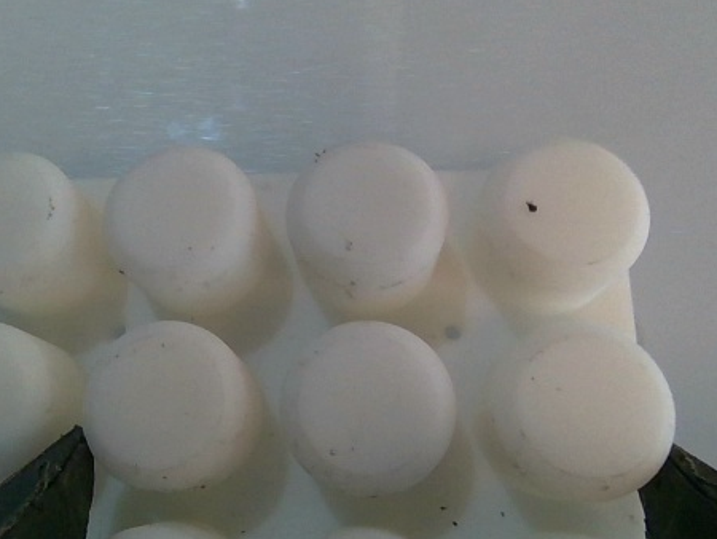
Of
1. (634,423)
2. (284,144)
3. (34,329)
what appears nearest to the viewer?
(634,423)

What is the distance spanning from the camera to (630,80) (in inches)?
5.59

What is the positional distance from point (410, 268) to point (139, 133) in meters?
0.074

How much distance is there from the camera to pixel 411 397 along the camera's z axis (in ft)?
0.293

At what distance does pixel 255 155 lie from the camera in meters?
0.136

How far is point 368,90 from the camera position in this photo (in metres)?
0.141

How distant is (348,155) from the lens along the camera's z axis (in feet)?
0.335

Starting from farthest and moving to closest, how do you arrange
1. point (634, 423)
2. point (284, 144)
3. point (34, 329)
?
point (284, 144) → point (34, 329) → point (634, 423)

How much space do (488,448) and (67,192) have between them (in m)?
0.082

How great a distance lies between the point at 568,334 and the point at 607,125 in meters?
0.065

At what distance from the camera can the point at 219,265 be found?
0.098m

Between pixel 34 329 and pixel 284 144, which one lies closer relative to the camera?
pixel 34 329

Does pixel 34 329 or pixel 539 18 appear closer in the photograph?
pixel 34 329

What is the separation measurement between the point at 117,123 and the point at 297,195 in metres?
0.061

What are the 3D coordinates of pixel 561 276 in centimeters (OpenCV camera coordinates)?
(3.1, 0.1, 9.9)

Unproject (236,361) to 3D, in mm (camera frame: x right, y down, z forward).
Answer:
(-19, 14, 95)

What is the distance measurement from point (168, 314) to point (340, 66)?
6.8 centimetres

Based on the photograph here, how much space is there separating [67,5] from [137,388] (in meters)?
0.105

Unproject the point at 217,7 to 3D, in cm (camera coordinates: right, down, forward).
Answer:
(-3.3, -6.0, 14.8)

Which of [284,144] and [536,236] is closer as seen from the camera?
[536,236]

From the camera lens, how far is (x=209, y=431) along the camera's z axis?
88mm

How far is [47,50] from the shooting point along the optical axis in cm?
14.5

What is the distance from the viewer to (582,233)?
9.7 cm
